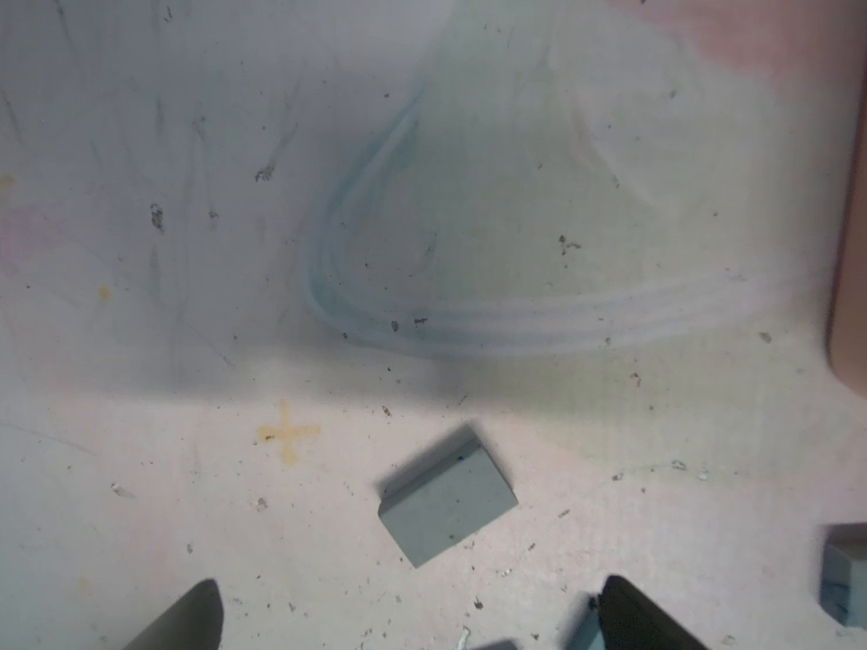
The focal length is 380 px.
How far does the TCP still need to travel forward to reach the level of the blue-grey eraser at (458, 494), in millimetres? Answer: Around 38 mm forward.
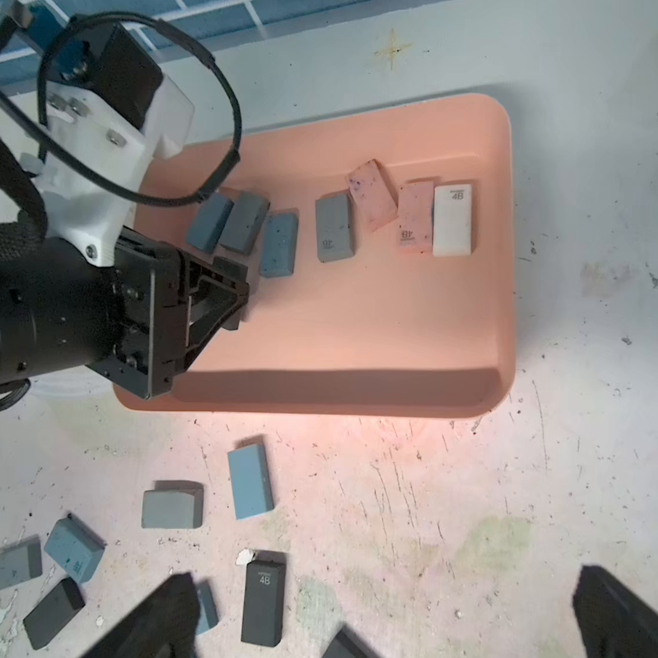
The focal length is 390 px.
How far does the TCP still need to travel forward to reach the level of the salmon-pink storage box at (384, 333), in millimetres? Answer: Around 192 mm forward.
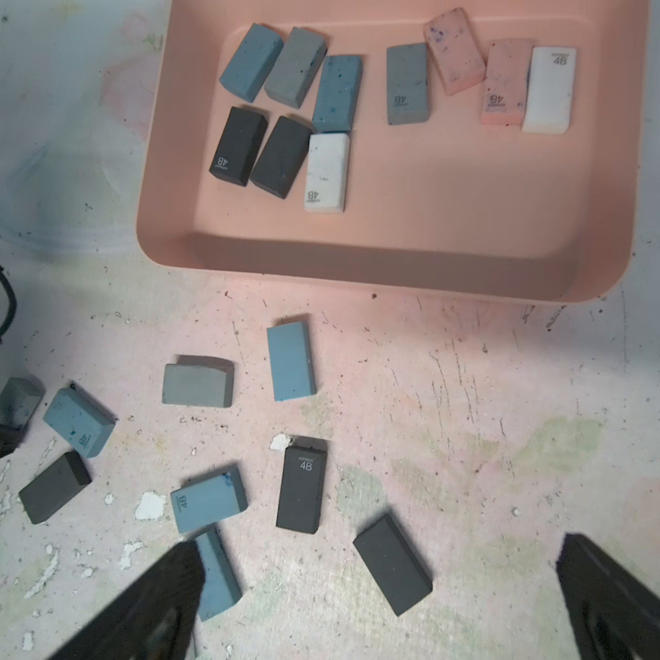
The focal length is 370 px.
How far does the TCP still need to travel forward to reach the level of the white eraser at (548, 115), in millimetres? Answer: Around 191 mm forward.
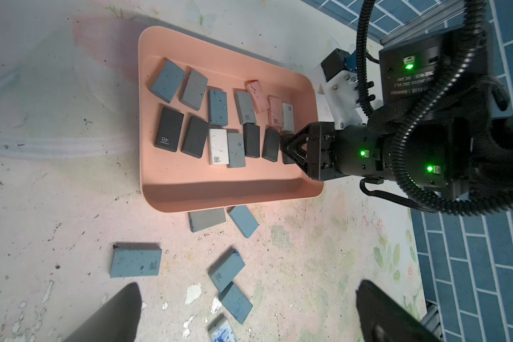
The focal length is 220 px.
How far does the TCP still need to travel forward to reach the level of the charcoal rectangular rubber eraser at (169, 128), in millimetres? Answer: Around 181 mm forward.
